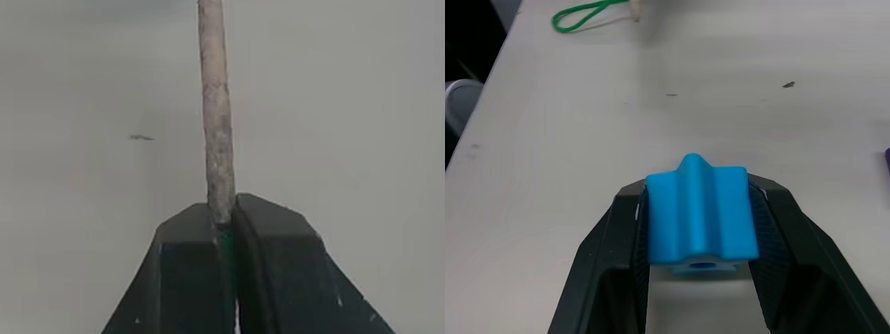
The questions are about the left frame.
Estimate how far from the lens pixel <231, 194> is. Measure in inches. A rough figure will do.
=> 4
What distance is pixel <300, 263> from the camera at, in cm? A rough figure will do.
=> 7
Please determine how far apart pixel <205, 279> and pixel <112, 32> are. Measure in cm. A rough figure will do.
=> 11
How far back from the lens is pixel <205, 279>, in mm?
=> 71
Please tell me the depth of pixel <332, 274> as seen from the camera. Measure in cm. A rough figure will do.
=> 7
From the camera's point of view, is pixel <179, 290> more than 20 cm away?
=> no
